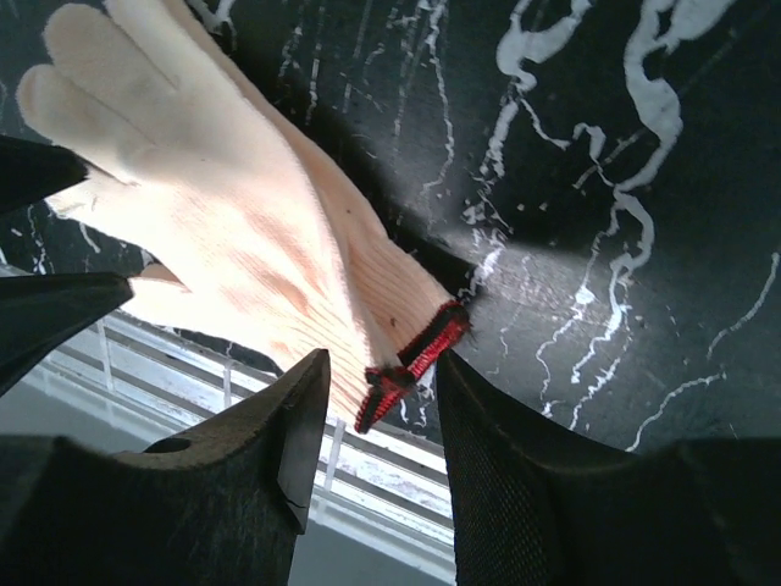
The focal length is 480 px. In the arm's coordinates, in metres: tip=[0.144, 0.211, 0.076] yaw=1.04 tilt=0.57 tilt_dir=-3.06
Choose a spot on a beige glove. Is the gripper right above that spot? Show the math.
Beige glove: pixel (199, 183)
Spot straight below the gripper: (426, 303)
Offset right in the image: about -0.103 m
Offset up in the image: about 0.041 m
Image right, in the arm's axes = (cos(yaw), sin(yaw)) = (cos(1.04), sin(1.04)) = (0.506, 0.862)
Image up, in the arm's axes = (-sin(yaw), cos(yaw)) = (-0.862, 0.506)
Move = offset right * image right + offset up * image up = -0.103 * (0.506, 0.862) + 0.041 * (-0.862, 0.506) = (-0.087, -0.068) m
Goal = tip + move = (0.144, 0.211) + (-0.087, -0.068) = (0.057, 0.143) m
Length of the move = sqrt((-0.087)^2 + (-0.068)^2) = 0.110 m
Lined up (within 0.02 m)? 0.110 >= 0.02, so no
